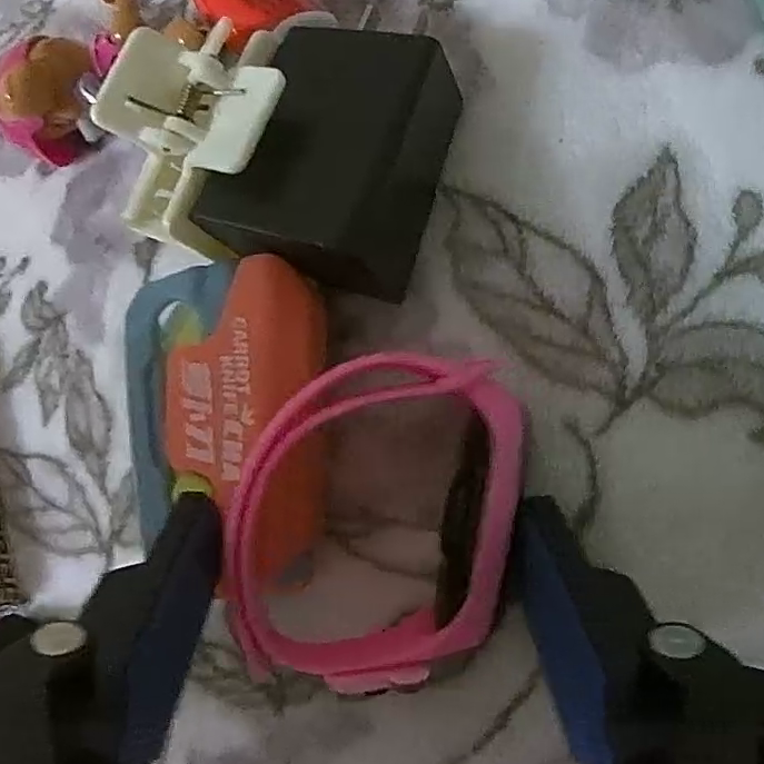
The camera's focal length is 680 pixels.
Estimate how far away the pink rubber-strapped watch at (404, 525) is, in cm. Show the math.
True size: about 4.8 cm
Endpoints: (233, 508), (509, 536)
Apparent size = sqrt((509 - 233)^2 + (536 - 508)^2) = 277 px
Depth = focal length * true size / apparent size = 680 * 4.8 / 277 = 11.8 cm
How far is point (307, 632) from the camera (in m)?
0.14
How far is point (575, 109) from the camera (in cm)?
14.0
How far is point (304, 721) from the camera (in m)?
0.13
